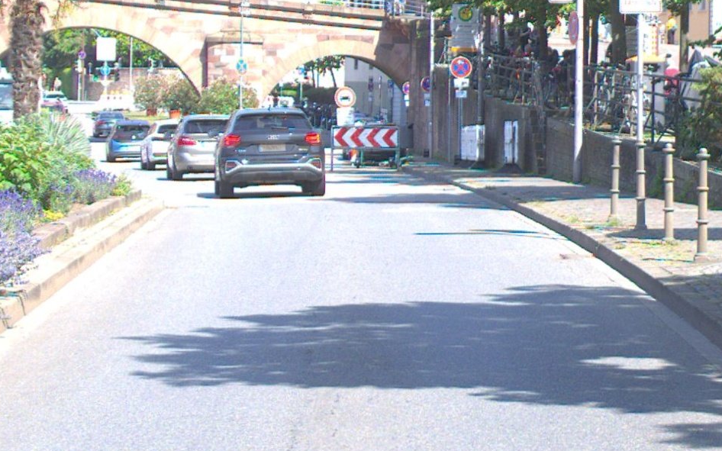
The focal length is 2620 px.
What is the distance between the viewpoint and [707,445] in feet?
36.2

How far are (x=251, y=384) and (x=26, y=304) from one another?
386cm

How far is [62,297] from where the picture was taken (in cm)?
1886

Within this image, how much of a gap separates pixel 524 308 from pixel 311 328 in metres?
2.05

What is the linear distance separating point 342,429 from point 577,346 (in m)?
3.70

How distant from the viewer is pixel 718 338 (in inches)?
617

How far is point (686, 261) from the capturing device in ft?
67.6

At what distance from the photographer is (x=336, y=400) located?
1281cm

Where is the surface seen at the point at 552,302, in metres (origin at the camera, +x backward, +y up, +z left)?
(-18.26, -0.54, -1.34)

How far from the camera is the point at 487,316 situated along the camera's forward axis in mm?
17139

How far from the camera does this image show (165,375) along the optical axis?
1401cm

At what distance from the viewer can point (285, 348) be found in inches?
607

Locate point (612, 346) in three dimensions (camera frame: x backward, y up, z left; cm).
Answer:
(-1525, -70, -147)

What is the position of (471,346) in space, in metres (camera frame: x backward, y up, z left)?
(-15.34, -0.70, -0.65)

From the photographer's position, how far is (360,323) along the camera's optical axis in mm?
16911
